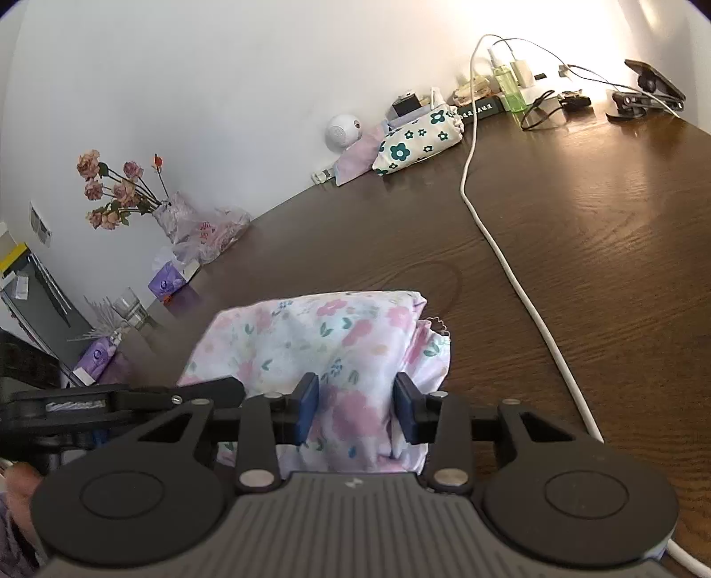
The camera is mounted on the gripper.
How long would a straight line from the flower vase at (x=169, y=218) to the green bottle at (x=511, y=89) be? 109.5 centimeters
does the flower vase at (x=169, y=218) sit closer to the lens than the dark wooden table at (x=600, y=231) does No
What is the depth value of the green bottle at (x=511, y=89)? 47.2 centimeters
camera to the folded floral garment at (x=320, y=338) distance pls 15.1 centimeters
the depth at the flowered pouch at (x=418, y=142)? 48.1 centimeters
does the camera sit more than 67 centimeters from point (x=223, y=218) Yes
How far is point (x=321, y=164) to the flowered pouch at (x=418, y=142)? 43.4 centimeters
Measured from the camera, is point (x=321, y=164) farther than point (x=571, y=169)? Yes
